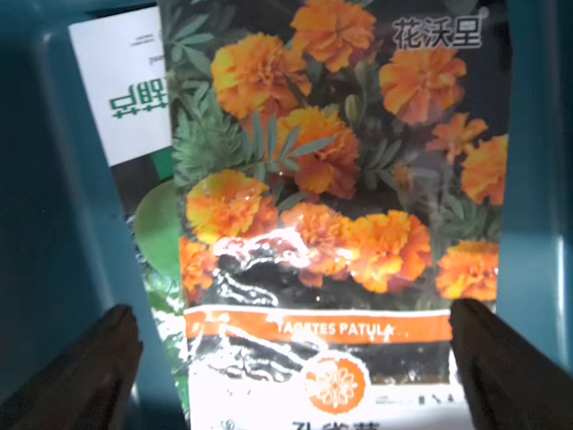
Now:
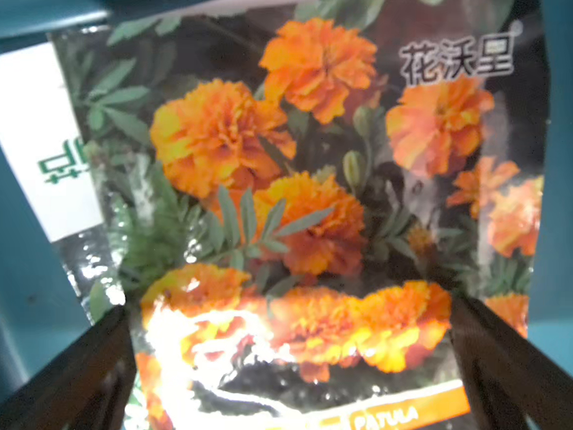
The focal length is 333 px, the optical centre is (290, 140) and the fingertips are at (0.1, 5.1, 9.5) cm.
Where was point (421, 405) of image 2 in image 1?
[397, 325]
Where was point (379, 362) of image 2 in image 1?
[365, 281]
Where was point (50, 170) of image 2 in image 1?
[117, 107]
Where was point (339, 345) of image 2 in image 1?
[333, 259]
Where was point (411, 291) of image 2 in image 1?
[394, 221]
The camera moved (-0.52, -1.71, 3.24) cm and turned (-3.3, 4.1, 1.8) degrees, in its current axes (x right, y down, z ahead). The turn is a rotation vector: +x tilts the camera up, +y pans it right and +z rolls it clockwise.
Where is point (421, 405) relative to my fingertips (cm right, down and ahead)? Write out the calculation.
In image 1: (397, 325)
Lens distortion: small
Without the rotation = (397, 325) rotated by (3.3, -4.1, -1.8) degrees = (374, 294)
Shift in y = 294 - 405 = -111 px
Pixels from centre = 294 - 140 = 154 px
Depth = (focal length * move down - pixels from centre * move ahead) / shift = (333 * (-1.71) - 154 * 3.24) / (-111) = (-569.43 - 498.96) / (-111) = -1068.39 / (-111) = 9.6 cm
Right of the camera: about 3.8 cm
Down from the camera: about 7.2 cm
From the fingertips = (right, down, depth) - fingertips = (3.8, 7.2, 9.6) - (0.1, 5.1, 9.5) = (3.7, 2.1, 0.1) cm
Would closing now pinch that exact spot? no
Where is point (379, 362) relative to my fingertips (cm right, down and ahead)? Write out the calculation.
In image 1: (365, 281)
Lens distortion: small
Without the rotation = (365, 281) rotated by (3.3, -4.1, -1.8) degrees = (343, 255)
Shift in y = 255 - 362 = -107 px
Pixels from centre = 255 - 140 = 115 px
Depth = (focal length * move down - pixels from centre * move ahead) / shift = (333 * (-1.71) - 115 * 3.24) / (-107) = (-569.43 - 372.6) / (-107) = -942.03 / (-107) = 8.8 cm
Right of the camera: about 2.3 cm
Down from the camera: about 5.5 cm
From the fingertips = (right, down, depth) - fingertips = (2.3, 5.5, 8.8) - (0.1, 5.1, 9.5) = (2.2, 0.4, -0.7) cm
Would closing now pinch that exact spot? maybe
